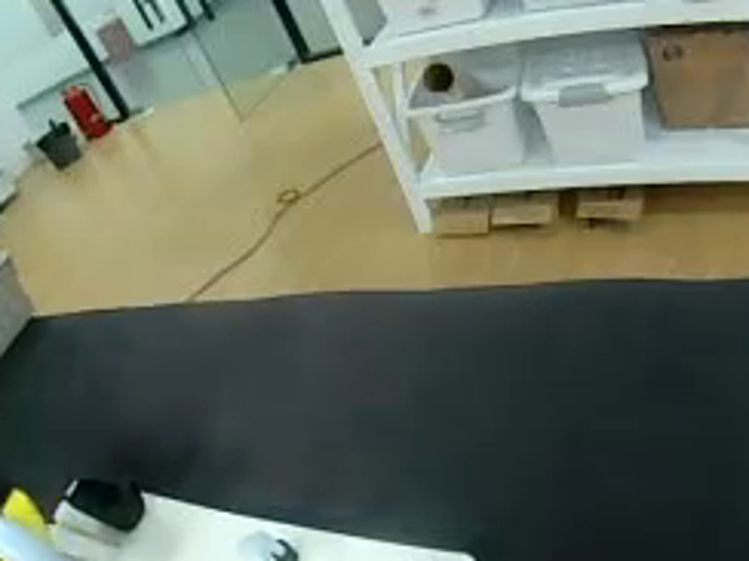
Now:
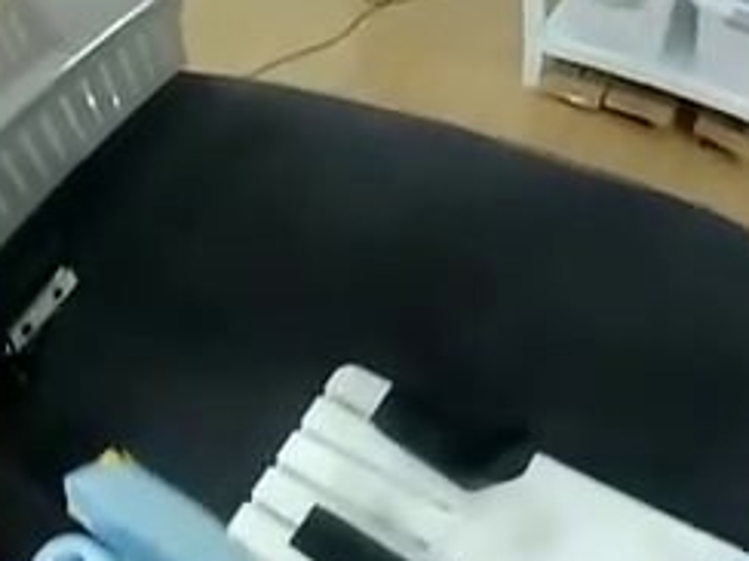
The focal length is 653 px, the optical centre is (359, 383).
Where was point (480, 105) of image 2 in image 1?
[387, 265]
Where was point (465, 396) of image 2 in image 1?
[145, 480]
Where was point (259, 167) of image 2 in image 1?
[62, 373]
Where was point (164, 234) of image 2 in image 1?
[9, 431]
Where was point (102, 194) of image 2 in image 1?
out of view
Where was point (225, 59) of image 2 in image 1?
[170, 289]
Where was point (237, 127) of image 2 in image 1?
[55, 349]
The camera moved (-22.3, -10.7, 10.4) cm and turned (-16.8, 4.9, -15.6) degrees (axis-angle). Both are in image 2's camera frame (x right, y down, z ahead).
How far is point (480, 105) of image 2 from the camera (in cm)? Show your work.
In image 1: (387, 265)
Lens distortion: too large to triangulate
Estimated depth ≈ 155.1 cm
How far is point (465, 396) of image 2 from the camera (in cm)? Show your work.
In image 1: (145, 480)
Lens distortion: too large to triangulate
Estimated depth ≈ 29.6 cm
